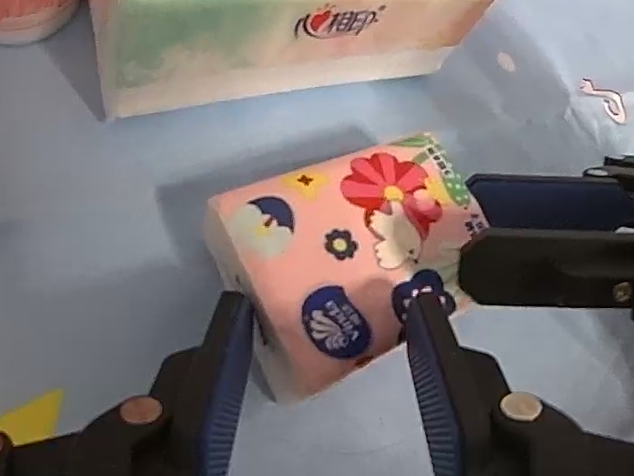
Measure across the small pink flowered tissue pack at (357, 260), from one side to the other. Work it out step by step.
Actual size ≈ 5.0 cm
Edges: (318, 162), (392, 349)
Size in pixels = √((392 - 318)² + (349 - 162)²) = 201 px
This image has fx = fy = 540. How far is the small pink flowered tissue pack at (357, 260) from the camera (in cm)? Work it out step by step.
Distance from the camera = focal length × actual size / size in pixels = 540 × 5.0 / 201 = 13.4 cm
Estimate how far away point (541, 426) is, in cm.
7.1
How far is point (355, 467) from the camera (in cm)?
12.8
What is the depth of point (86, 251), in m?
0.131
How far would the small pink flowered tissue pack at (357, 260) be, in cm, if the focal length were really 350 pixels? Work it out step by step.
Distance from the camera = focal length × actual size / size in pixels = 350 × 5.0 / 201 = 8.7 cm
